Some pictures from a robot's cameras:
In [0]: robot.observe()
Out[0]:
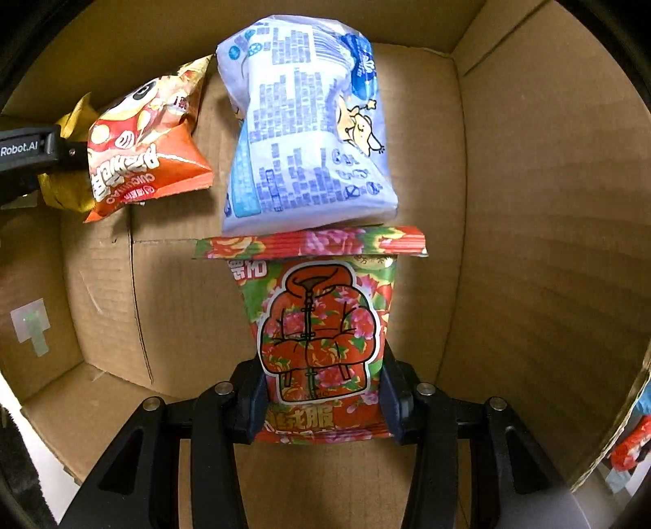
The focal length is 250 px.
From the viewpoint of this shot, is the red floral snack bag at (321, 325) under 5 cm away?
No.
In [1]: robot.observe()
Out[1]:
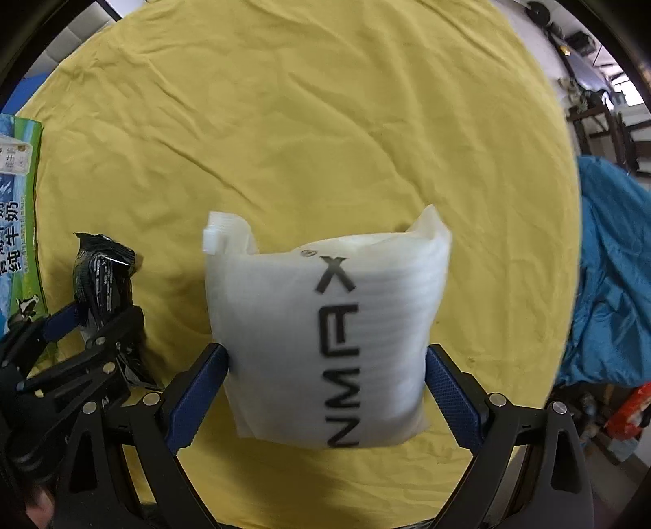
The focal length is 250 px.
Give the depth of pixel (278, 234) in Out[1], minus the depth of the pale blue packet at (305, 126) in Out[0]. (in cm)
4.3
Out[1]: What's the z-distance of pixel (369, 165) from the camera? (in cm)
10.8
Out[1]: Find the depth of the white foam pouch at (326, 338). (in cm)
8.5
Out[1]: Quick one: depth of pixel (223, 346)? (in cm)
9.9
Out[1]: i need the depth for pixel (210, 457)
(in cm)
13.5
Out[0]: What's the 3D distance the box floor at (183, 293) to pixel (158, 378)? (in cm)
8.1
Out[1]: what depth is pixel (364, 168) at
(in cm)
10.8
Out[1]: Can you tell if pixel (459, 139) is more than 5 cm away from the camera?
Yes.
